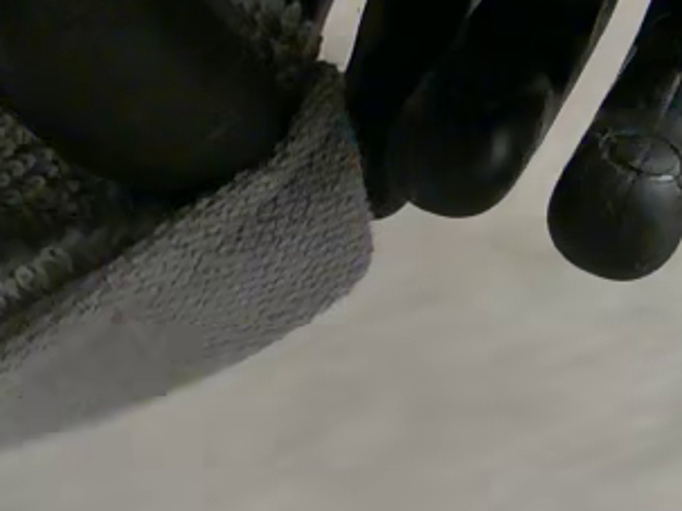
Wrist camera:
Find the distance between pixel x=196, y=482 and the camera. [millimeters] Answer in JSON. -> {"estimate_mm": 491}
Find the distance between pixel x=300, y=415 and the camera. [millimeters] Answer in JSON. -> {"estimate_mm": 506}
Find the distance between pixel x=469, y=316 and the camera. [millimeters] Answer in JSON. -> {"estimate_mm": 530}
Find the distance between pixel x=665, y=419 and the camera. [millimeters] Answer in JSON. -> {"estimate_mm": 533}
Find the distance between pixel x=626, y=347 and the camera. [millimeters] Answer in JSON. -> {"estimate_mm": 539}
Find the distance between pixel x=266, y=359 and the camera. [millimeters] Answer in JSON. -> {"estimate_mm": 510}
